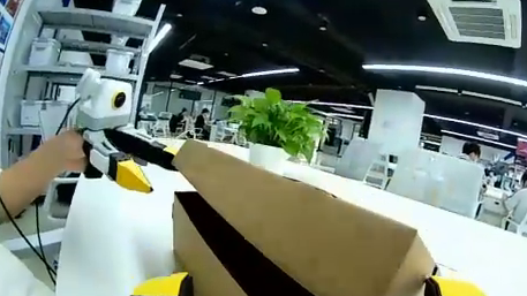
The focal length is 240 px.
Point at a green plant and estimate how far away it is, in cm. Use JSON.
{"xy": [275, 122], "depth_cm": 82.4}
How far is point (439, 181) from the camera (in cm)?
103.4
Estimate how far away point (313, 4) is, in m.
2.60
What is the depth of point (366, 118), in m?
5.04
